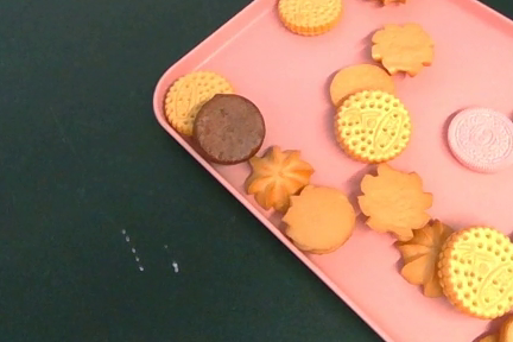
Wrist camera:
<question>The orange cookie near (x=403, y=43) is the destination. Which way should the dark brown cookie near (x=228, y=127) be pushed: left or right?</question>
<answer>right</answer>
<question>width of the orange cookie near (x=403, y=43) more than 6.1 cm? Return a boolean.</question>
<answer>false</answer>
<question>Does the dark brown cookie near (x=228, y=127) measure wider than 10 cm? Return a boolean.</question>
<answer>false</answer>
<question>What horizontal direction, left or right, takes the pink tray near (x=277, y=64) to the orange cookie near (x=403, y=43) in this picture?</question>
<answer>right</answer>
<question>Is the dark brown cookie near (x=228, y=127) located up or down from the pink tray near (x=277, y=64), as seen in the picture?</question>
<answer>down</answer>
